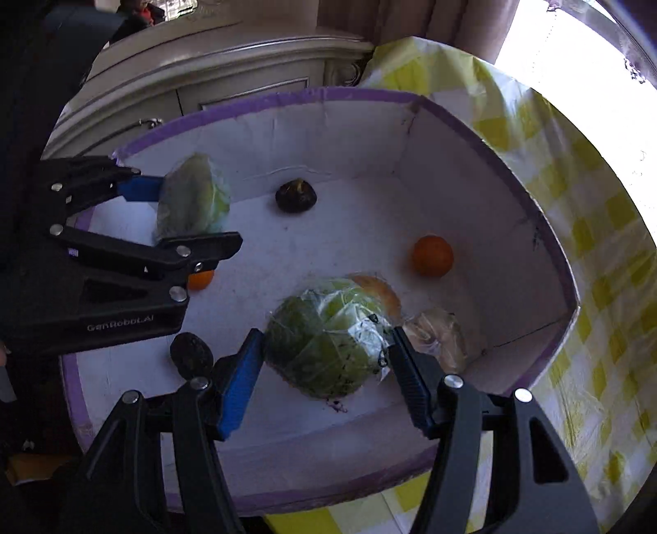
- how far away is the lumpier wrapped green fruit seen at 329,333 from the camera in this shot
- 9.8 cm.
- how far away is the point at 244,225 from the camera in this shot
- 25.0 cm.
- how far away is the point at 467,155 from the camera in this shot
- 19.0 cm.
